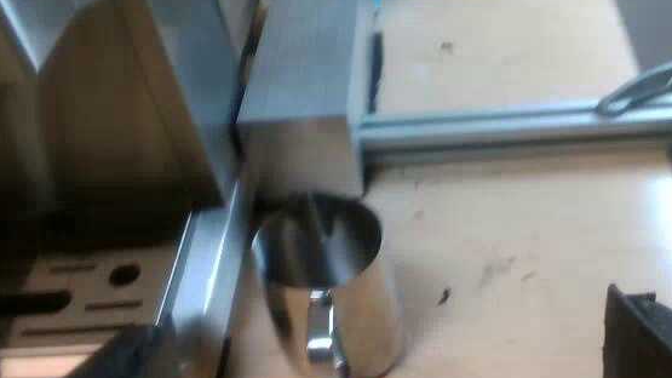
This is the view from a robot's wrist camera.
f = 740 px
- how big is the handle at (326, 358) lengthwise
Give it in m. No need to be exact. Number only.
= 0.04
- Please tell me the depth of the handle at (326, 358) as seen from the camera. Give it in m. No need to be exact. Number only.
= 0.36
